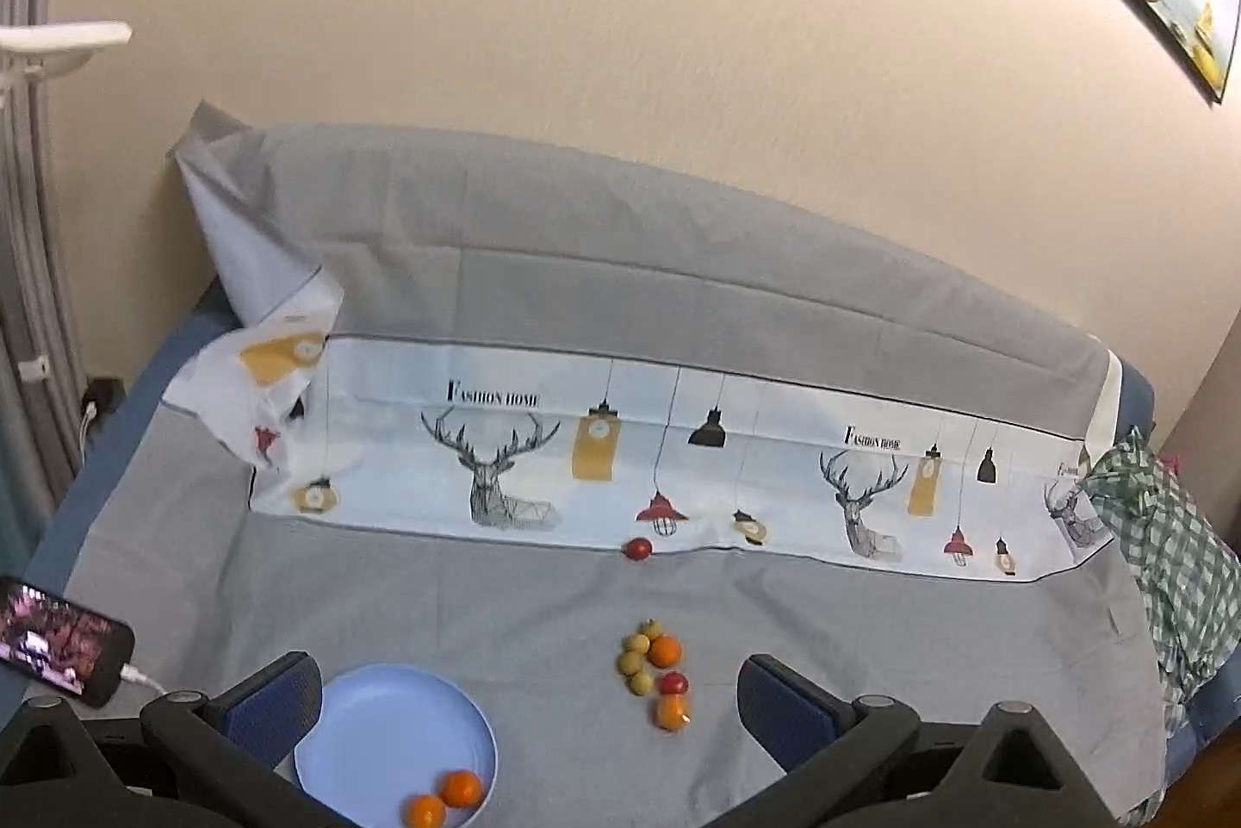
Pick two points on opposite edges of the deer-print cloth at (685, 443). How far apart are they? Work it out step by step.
Actual size ≈ 25.5 cm
Edge pixels: (676, 551), (692, 369)
Size in pixels = √((692 − 676)² + (551 − 369)²) = 183 px
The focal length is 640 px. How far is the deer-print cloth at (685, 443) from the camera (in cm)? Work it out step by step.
Depth = focal length × actual size ÷ size in pixels = 640 × 25.5 ÷ 183 = 89.2 cm
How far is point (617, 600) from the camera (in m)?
0.791
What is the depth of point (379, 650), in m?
0.672
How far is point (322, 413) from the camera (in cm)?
83.7
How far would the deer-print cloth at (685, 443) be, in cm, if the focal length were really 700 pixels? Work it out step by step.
Depth = focal length × actual size ÷ size in pixels = 700 × 25.5 ÷ 183 = 97.5 cm
